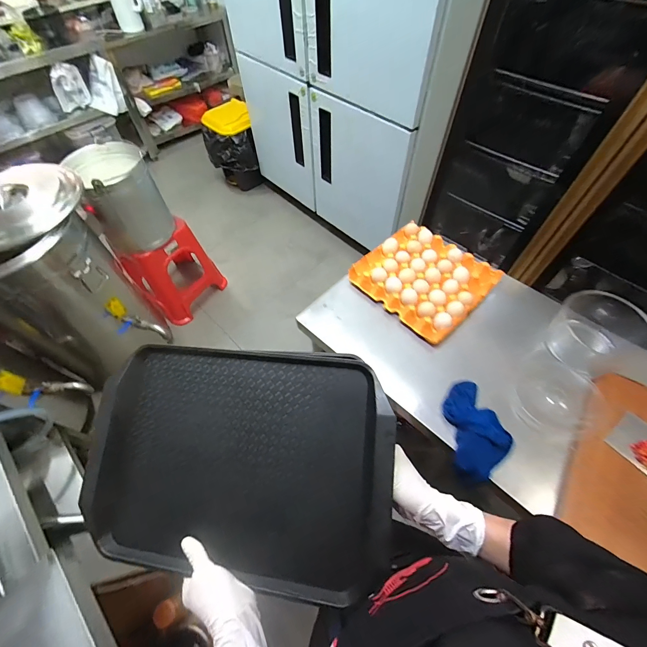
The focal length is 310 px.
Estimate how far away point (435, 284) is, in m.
0.782
